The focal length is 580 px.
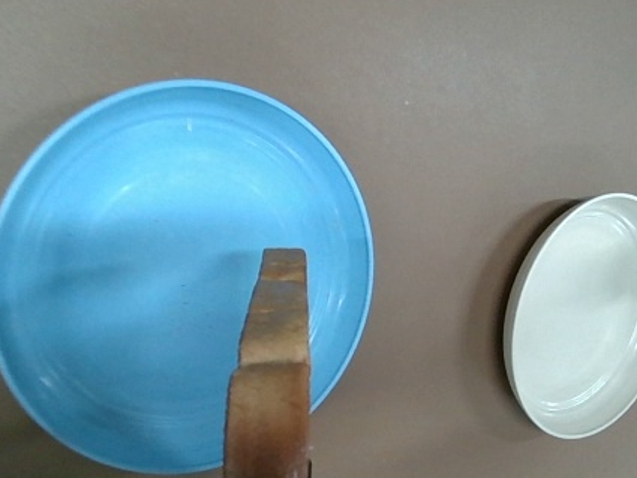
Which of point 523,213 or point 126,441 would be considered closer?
point 126,441

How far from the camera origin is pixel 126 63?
28.3 cm

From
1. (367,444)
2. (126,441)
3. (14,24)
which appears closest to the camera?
(14,24)

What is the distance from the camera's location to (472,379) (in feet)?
1.419

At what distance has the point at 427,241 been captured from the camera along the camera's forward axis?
15.47 inches

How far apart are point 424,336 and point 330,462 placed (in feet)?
0.351

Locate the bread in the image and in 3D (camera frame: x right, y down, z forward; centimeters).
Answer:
[272, 387], at (-1.0, 3.4, 12.9)

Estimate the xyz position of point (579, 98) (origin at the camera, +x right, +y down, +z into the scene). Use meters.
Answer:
(0.198, -0.106, 0.450)

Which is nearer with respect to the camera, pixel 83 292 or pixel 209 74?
pixel 83 292

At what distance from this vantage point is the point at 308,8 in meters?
0.328

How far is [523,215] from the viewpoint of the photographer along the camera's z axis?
17.21 inches

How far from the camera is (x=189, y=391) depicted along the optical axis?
0.308m

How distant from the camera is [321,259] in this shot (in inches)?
13.51

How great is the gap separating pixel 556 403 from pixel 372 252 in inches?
9.72

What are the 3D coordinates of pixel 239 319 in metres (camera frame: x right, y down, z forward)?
(-0.044, 0.045, 0.321)

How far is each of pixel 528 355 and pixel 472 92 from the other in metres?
0.206

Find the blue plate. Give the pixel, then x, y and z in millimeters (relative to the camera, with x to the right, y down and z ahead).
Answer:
(107,283), at (-103, 22, 280)

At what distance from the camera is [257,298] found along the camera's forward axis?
172 millimetres

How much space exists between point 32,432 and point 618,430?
50.7cm
